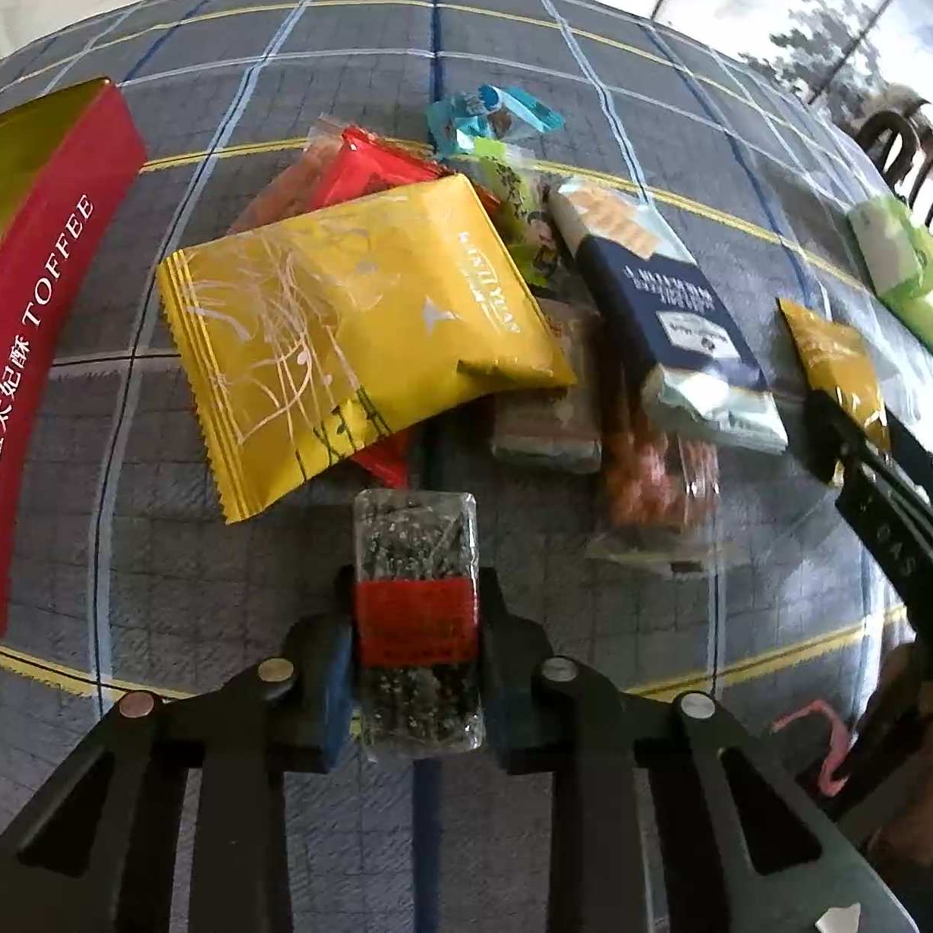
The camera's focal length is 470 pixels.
The red label near [410, 622], the yellow snack bag near [321, 331]: which is bigger in real life?
(A) the yellow snack bag
(B) the red label
(A)
how far and which way, in camera directions (left/right, up/down, forward/back), is the yellow snack bag near [321, 331] from the red label near [410, 622]?
(A) left by 0.020 m, down by 0.062 m, forward by 0.007 m
(B) left by 0.020 m, up by 0.062 m, forward by 0.007 m
(B)
